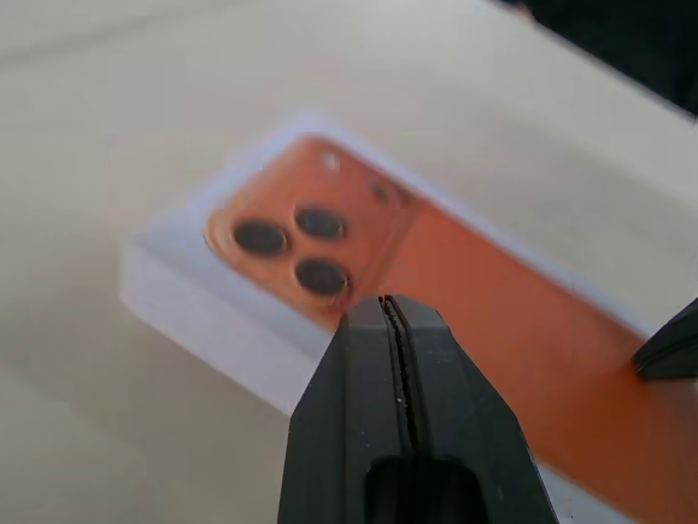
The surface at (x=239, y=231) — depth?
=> About 12.4 centimetres.
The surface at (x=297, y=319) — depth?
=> About 11.2 centimetres.
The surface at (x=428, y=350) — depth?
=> About 7.1 centimetres.
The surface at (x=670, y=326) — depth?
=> About 13.9 centimetres.
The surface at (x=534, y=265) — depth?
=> About 16.2 centimetres.
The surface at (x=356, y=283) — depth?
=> About 12.7 centimetres.
